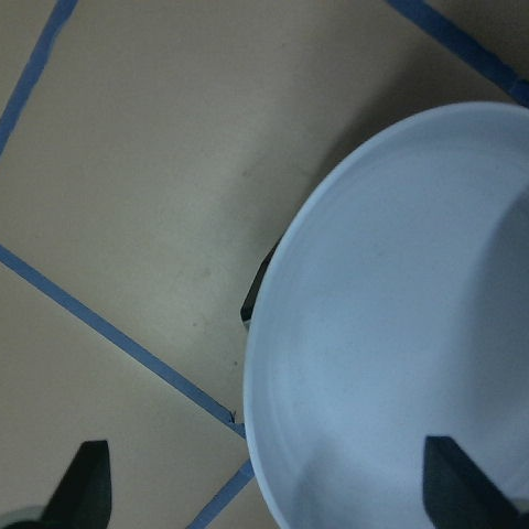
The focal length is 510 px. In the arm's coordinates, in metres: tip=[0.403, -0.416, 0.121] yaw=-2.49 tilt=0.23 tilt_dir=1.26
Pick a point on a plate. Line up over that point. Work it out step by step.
Plate: at (412, 319)
Where the gripper would land: (282, 354)
Gap right in the image ≈ 0.060 m
Gap up in the image ≈ 0.008 m
Image right, in the arm's axes = (cos(yaw), sin(yaw)) = (cos(-2.49), sin(-2.49)) = (-0.795, -0.606)
Image up, in the arm's axes = (-sin(yaw), cos(yaw)) = (0.606, -0.795)
Move = gap right × image right + gap up × image up = 0.060 × (-0.795, -0.606) + 0.008 × (0.606, -0.795) = (-0.043, -0.043) m
Target = tip + move = (0.403, -0.416) + (-0.043, -0.043) = (0.360, -0.459) m
Length of the move = √((-0.043)² + (-0.043)²) = 0.061 m
Lined up already (within 0.02 m)? 0.061 ≥ 0.02, so no
